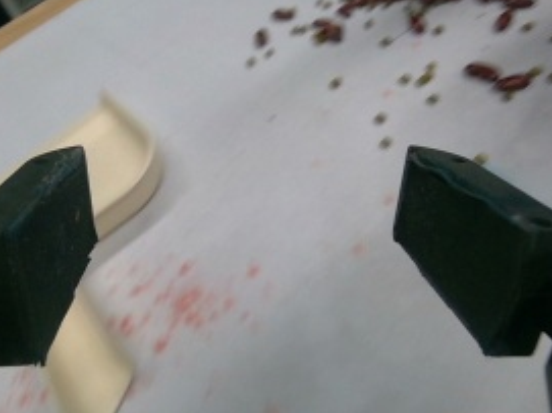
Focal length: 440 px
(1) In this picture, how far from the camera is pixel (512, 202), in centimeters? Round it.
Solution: It's about 8 centimeters away.
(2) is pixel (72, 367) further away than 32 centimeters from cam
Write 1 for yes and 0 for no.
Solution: 0
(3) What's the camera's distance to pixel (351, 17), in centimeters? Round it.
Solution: 29 centimeters or so.
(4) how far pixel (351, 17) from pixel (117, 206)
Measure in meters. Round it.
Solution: About 0.20 meters.
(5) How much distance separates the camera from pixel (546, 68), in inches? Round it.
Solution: Maybe 9 inches.
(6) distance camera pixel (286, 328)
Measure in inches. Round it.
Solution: Approximately 7 inches.
